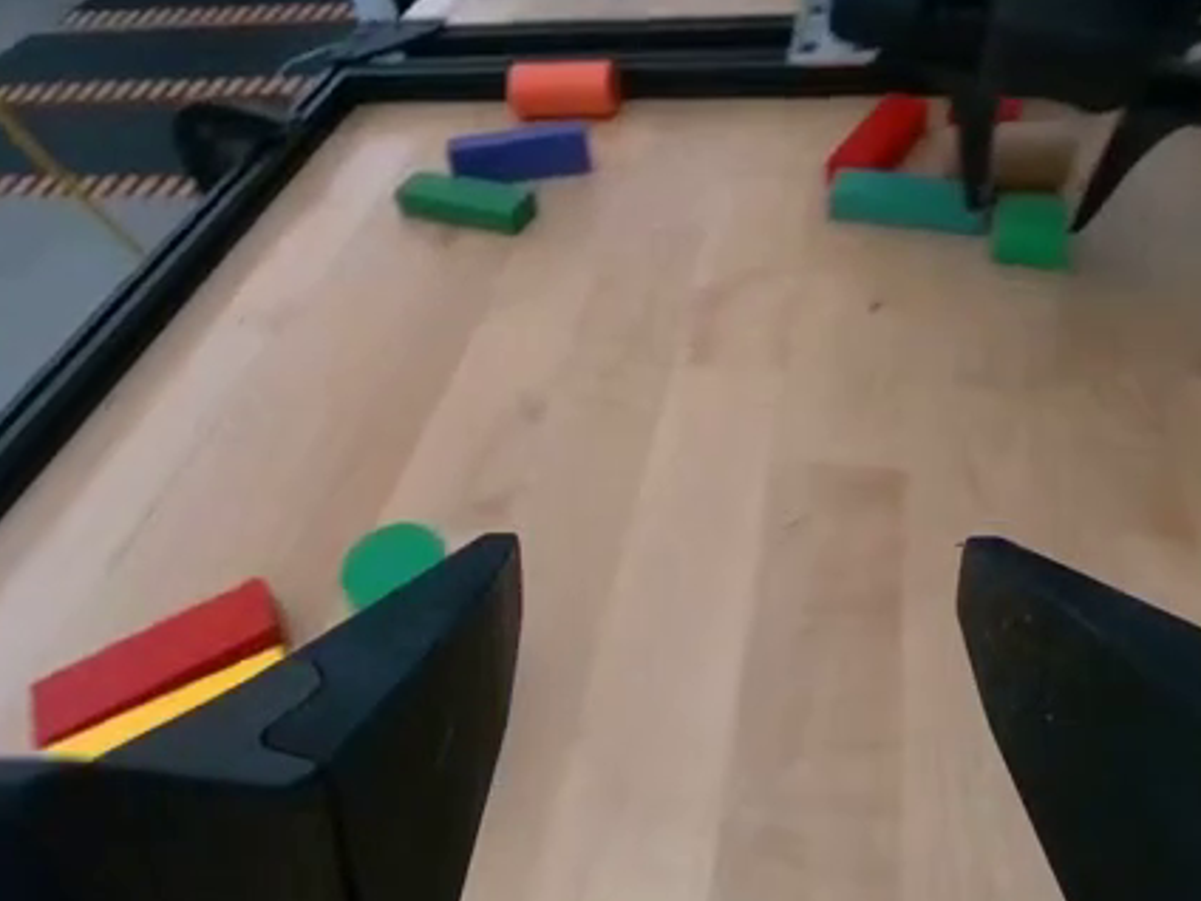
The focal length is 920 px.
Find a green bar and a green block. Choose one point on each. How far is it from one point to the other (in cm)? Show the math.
Green bar: at (1029, 242), depth: about 39.8 cm
Green block: at (482, 205), depth: about 46.1 cm
Offset across the image: about 25.2 cm
Depth offset = 46.1 - 39.8 = 6.3 cm
Total distance = sqrt(offset across the image^2 + depth offset^2) = sqrt(25.2^2 + 6.3^2) = 26.0 cm
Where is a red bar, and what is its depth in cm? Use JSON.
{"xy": [225, 630], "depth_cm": 29.5}
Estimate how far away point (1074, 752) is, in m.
0.08
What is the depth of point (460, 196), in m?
0.47
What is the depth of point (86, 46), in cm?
296.3
